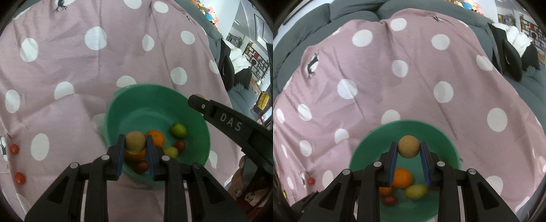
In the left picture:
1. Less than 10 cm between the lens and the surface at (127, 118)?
No.
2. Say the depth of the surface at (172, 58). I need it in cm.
Maybe 34.6 cm.
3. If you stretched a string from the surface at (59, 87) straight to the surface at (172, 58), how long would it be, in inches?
I'd say 15.8 in.
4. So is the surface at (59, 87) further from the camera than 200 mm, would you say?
Yes.
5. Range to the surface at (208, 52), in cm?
Roughly 33.4 cm.
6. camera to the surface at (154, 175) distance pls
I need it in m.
I'd estimate 0.067 m.
